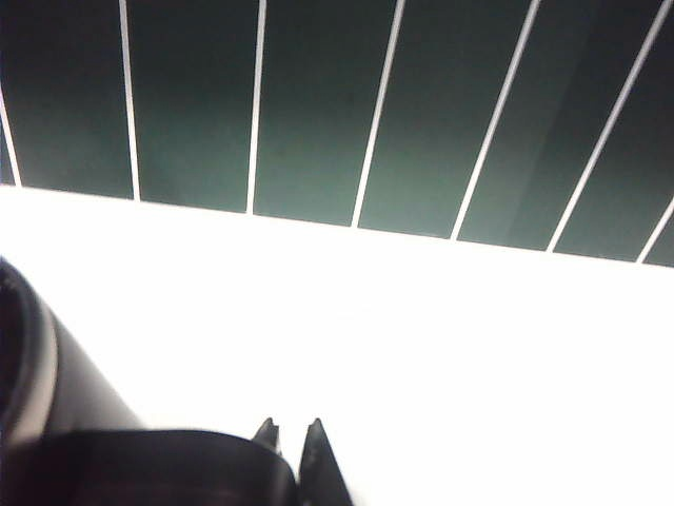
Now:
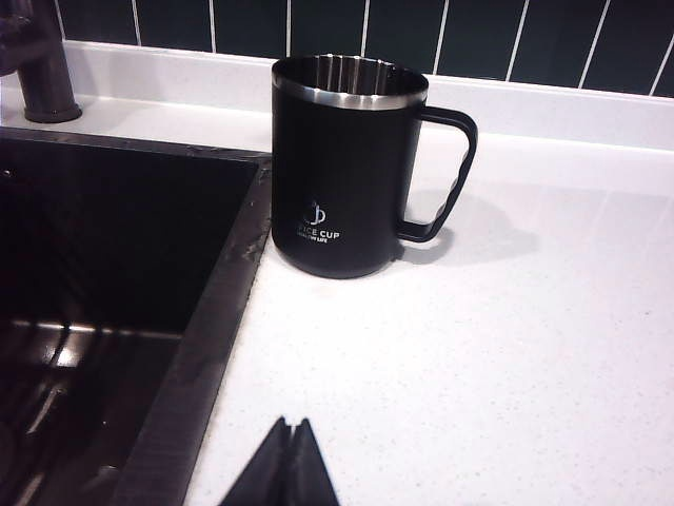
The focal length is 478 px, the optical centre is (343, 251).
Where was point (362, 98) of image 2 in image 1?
out of view
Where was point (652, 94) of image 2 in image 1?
[641, 261]
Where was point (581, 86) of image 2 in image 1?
[551, 250]
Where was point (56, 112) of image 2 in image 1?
out of view
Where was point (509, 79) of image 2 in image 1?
[455, 238]
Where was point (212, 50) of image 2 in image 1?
[13, 182]
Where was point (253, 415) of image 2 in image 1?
out of view
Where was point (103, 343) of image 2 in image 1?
out of view
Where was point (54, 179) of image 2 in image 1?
out of view
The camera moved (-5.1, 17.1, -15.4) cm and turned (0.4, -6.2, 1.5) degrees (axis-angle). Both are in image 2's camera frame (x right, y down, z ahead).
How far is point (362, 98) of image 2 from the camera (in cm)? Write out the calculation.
Match in image 1: out of view, so can't triangulate
Depth: about 22.7 cm
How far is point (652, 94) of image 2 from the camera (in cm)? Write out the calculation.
Match in image 1: (641, 261)
Lens distortion: small
With the camera's turn undone = (641, 261) rotated by (-0.4, 6.2, -1.5) degrees = (719, 256)
Shift in y = 256 - 94 = 162 px
Pixels from centre = 256 - 251 = 5 px
Depth = (focal length * move down - pixels from centre * move ahead) / shift = (478 * 17.1 - 5 * (-15.4)) / 162 = (8173.8 - (-77)) / 162 = 8250.8 / 162 = 50.9 cm
